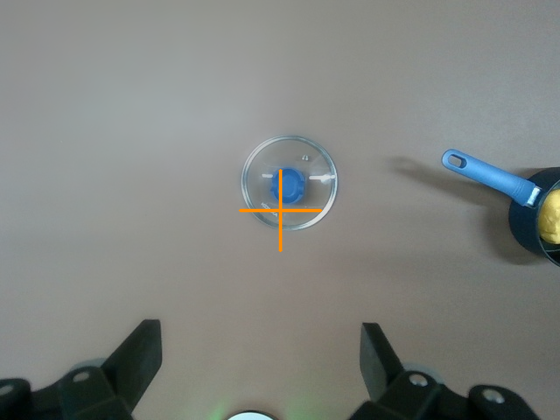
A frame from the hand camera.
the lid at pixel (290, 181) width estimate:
6.8 inches
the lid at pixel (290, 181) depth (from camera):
22.1 inches
